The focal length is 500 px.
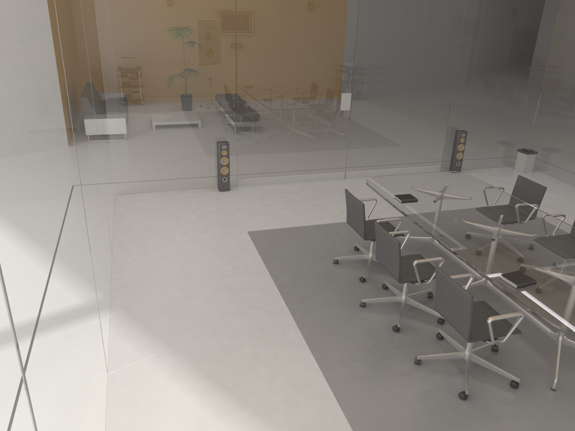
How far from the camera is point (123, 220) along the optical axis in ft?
20.0

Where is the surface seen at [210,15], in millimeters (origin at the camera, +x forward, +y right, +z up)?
(6339, -983, 2548)

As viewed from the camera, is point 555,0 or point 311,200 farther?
point 555,0

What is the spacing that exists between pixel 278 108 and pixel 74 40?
12.7ft

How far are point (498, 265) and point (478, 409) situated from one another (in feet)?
3.52

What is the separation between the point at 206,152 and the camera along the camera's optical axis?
702 cm

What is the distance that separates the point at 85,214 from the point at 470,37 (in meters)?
6.53

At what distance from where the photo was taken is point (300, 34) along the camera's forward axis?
6.75 meters

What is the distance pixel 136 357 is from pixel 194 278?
48.2 inches

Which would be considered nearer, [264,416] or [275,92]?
[264,416]

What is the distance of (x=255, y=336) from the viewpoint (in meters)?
4.06

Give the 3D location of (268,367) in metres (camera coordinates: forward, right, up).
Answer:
(3.72, -0.14, -1.14)

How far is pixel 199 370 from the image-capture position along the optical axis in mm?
3678

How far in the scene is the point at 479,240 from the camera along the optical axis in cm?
419

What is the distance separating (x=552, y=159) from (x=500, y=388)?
5.80m

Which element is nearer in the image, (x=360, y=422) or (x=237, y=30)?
(x=360, y=422)

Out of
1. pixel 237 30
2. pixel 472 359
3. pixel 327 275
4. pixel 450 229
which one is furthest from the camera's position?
pixel 237 30

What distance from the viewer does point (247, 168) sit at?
728cm

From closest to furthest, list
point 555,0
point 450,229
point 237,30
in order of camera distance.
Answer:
point 450,229 < point 237,30 < point 555,0

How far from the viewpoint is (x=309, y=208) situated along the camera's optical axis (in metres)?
6.64

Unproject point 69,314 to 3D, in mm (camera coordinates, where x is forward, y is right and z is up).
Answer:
(2168, -950, -432)

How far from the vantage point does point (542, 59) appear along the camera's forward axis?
8.04 m

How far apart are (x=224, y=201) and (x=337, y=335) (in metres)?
3.17
